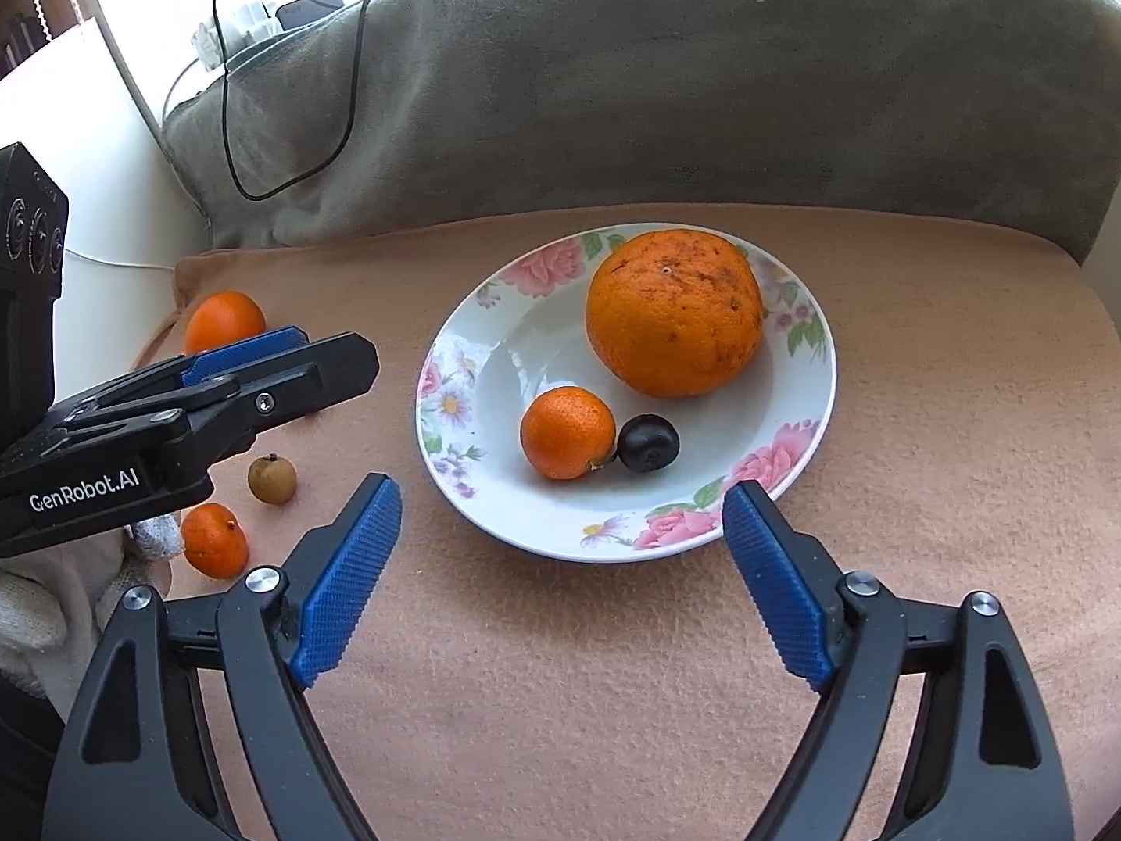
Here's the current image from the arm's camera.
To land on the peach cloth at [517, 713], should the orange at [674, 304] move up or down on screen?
down
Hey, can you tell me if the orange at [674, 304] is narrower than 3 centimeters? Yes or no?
no
